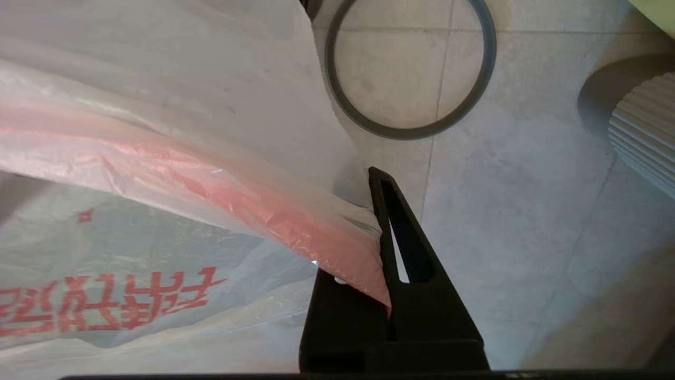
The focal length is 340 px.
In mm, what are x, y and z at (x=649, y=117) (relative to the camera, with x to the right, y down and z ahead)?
(354, -83, 379)

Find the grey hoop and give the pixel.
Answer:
(411, 133)

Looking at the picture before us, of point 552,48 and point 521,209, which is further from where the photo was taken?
point 521,209

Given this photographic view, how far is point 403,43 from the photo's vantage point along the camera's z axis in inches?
20.40

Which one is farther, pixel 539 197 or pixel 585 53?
pixel 539 197

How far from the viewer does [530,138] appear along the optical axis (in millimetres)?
565

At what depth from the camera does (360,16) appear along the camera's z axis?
0.51 m

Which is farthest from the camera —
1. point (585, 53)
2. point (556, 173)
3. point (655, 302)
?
point (655, 302)

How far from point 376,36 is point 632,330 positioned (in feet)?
2.78

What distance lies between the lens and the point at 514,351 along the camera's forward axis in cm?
83.3

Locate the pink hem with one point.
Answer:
(337, 248)

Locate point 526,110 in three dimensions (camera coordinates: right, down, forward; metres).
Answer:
(0.305, -0.130, 0.543)

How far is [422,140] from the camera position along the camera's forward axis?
59.2 centimetres

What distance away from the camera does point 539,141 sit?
1.857 ft

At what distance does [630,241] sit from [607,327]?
0.805 ft

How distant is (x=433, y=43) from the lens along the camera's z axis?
0.51m

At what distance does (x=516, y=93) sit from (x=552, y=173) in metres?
0.17

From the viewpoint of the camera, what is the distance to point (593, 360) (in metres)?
0.81

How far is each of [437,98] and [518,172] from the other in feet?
0.66
